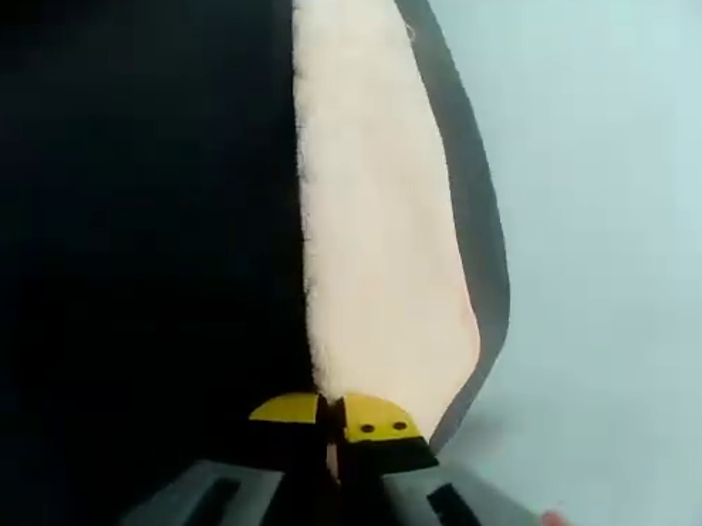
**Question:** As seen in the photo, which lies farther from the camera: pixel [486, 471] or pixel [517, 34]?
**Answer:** Pixel [486, 471].

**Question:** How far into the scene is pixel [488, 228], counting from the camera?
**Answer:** 40.8 cm.

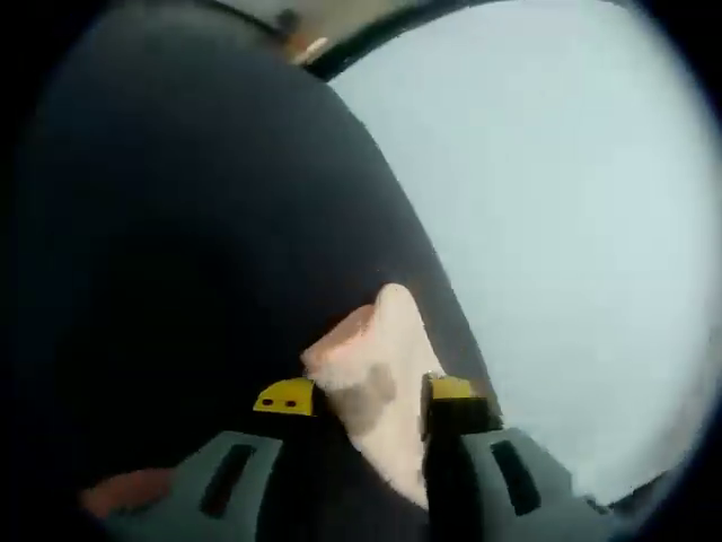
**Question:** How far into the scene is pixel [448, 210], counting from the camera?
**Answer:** 52.8 cm.

